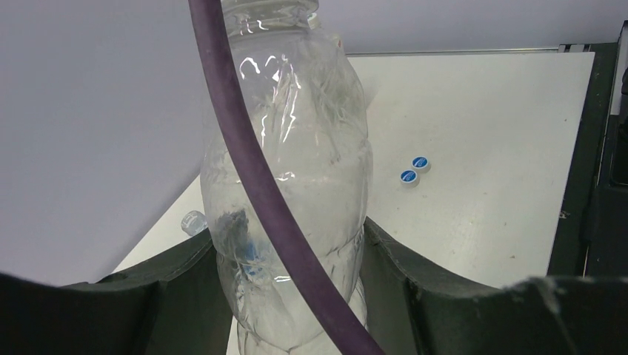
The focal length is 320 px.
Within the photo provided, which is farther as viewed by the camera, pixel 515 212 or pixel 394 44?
pixel 394 44

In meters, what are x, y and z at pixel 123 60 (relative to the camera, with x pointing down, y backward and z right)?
(-0.230, -0.600, -0.357)

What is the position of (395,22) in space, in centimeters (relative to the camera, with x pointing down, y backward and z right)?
(-41.4, -82.9, 21.6)

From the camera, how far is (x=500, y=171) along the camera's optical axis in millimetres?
497

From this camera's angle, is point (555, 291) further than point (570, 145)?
No

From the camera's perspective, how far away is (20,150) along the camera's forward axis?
0.508 metres

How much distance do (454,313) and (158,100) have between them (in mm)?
738

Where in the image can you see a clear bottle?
(318, 148)

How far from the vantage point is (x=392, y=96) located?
0.711m

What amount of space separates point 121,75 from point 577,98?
32.10 inches

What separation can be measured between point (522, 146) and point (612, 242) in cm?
18.9

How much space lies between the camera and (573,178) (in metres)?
0.451

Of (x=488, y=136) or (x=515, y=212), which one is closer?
(x=515, y=212)

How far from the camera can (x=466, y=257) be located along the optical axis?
42.9 centimetres

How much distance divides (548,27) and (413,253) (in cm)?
80.5

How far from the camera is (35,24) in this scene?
1.618ft

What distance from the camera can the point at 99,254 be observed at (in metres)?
0.639

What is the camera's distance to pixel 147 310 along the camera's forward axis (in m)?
0.062
